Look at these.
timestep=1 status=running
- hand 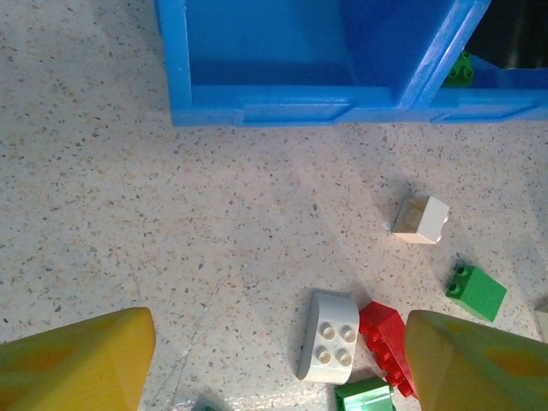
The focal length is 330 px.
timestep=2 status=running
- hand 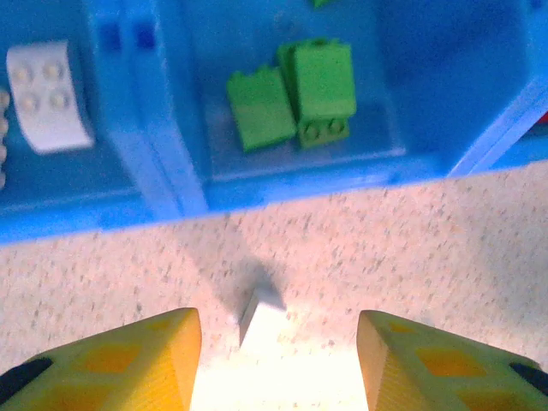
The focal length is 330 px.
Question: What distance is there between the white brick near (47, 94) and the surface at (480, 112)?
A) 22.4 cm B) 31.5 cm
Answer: A

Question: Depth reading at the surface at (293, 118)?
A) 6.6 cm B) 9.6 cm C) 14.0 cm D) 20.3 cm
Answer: D

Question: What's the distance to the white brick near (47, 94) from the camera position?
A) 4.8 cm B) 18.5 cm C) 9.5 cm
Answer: B

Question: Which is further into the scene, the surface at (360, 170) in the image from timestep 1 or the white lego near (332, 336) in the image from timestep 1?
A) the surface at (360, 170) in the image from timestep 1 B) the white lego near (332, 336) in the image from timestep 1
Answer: A

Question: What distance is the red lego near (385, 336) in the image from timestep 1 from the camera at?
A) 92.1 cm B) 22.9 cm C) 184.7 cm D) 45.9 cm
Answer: B

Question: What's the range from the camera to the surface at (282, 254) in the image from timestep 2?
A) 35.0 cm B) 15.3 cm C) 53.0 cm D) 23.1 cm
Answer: D

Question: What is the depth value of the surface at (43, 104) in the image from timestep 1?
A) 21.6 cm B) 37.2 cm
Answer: A

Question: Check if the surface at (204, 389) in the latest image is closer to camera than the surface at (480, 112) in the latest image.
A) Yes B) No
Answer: B

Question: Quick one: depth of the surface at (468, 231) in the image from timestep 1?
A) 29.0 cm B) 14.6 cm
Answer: A

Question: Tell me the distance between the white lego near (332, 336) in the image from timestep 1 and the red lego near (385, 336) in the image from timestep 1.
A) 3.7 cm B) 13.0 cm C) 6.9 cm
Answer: A

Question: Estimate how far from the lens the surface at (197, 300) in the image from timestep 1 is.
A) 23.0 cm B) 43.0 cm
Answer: A

